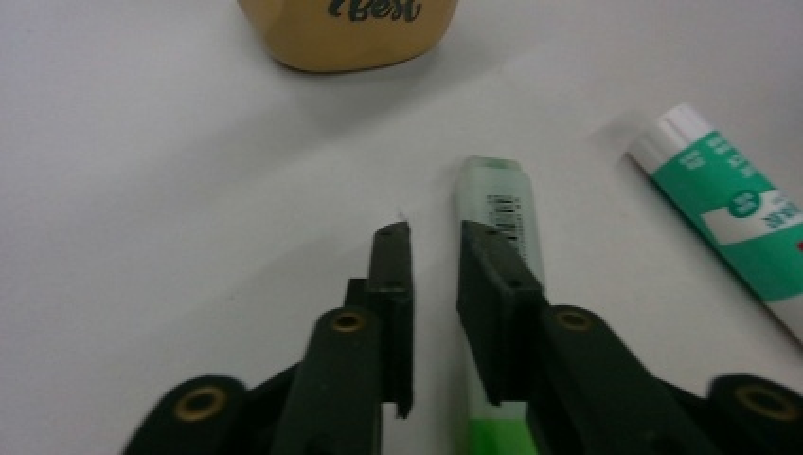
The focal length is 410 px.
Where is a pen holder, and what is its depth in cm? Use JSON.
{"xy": [324, 35], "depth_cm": 13.9}
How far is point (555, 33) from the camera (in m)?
0.192
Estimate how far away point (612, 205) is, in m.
0.154
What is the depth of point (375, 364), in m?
0.061
